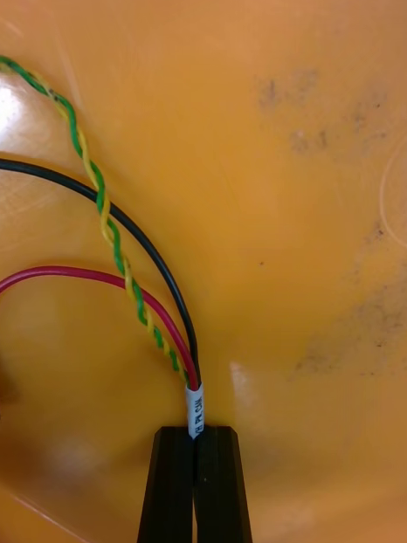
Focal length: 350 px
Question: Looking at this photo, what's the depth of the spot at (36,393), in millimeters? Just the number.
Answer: 89

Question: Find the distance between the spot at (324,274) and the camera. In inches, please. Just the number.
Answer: 3.0

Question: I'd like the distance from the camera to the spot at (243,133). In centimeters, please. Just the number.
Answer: 6.2

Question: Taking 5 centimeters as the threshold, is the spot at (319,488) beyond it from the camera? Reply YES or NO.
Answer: YES

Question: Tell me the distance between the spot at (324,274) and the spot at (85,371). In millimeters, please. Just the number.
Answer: 62

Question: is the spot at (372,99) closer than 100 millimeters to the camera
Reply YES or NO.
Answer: YES

